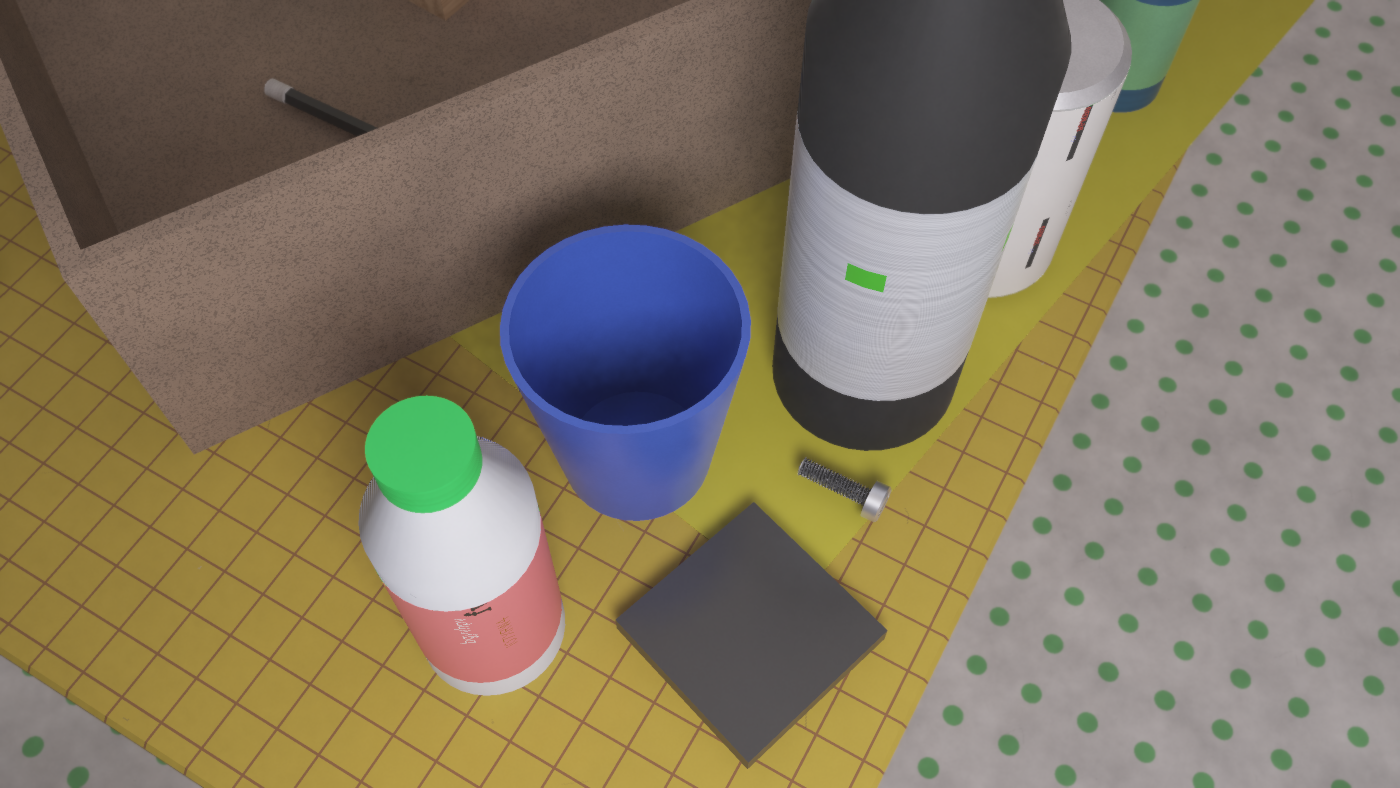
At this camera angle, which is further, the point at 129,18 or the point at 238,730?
the point at 129,18

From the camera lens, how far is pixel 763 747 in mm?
431

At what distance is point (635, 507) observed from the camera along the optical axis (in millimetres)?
469

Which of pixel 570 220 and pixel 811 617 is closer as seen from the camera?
pixel 811 617

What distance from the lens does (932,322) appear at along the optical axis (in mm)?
423

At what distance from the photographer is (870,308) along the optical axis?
417 mm

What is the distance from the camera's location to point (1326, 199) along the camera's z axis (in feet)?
4.898

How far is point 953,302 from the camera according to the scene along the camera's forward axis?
1.369 ft

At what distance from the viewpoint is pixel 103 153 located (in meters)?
0.575

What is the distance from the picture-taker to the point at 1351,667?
1.201 meters

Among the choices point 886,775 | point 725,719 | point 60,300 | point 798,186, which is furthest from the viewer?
point 886,775

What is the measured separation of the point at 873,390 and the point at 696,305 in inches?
2.84

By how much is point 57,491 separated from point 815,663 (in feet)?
0.992

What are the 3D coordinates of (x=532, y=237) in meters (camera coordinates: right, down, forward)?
(-0.068, -0.063, 0.506)

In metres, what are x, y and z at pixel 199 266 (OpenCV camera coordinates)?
(-0.169, -0.043, 0.422)

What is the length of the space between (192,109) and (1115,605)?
0.976 metres

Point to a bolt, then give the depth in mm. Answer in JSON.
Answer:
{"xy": [848, 488], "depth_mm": 480}

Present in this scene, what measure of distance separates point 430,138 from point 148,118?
22.8 centimetres

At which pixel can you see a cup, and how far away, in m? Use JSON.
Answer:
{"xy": [628, 362], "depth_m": 0.495}
